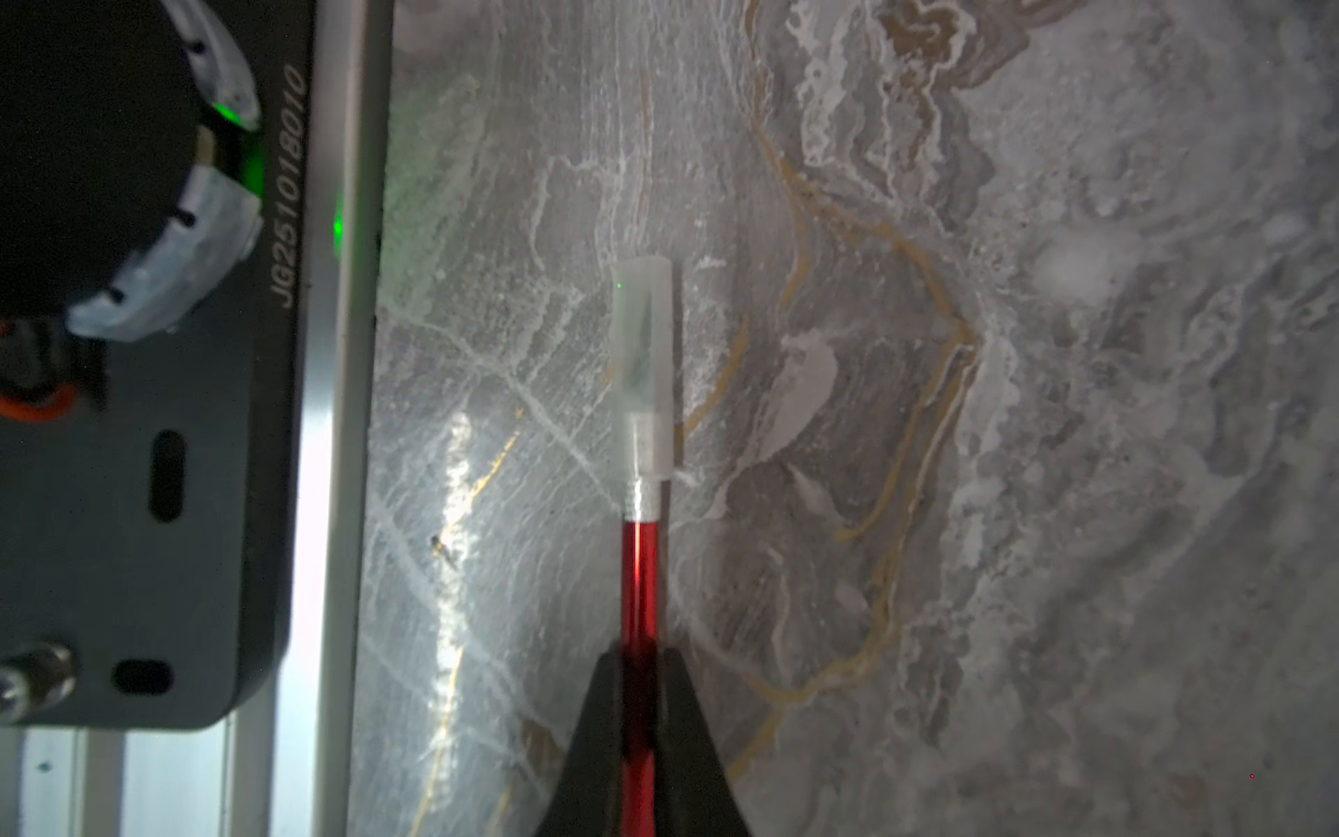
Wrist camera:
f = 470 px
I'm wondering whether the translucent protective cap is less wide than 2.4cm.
Yes.
